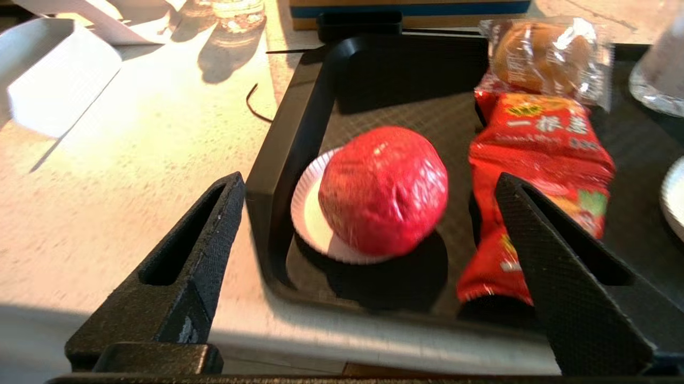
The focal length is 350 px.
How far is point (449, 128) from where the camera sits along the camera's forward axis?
11.73 inches

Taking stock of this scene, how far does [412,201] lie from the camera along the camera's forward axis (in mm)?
181

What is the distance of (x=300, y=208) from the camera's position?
25.0cm

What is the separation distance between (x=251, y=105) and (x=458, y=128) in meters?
0.20

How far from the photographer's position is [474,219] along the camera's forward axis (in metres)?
0.25

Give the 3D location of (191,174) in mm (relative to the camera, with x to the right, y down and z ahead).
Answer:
(-133, -15, 306)

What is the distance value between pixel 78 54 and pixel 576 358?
1.542 feet

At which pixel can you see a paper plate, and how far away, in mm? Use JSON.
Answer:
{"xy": [309, 213], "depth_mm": 247}

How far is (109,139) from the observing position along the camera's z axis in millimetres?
335

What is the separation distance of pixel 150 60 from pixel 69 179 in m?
0.17

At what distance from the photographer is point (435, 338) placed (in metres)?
0.21

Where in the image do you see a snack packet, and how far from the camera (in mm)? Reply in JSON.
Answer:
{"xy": [534, 160], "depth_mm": 229}

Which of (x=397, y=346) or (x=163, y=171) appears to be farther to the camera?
(x=163, y=171)

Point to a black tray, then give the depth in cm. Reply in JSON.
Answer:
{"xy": [299, 133], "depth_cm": 27.7}

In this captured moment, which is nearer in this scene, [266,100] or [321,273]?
[321,273]

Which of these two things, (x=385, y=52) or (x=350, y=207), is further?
(x=385, y=52)

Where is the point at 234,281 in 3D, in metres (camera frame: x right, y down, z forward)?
(-0.075, 0.063, 0.243)

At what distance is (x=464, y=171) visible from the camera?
271 mm

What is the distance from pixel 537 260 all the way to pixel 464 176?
0.18 m

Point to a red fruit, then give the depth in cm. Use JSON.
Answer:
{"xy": [383, 190], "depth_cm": 17.8}

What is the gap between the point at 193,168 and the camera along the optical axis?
30.9 cm
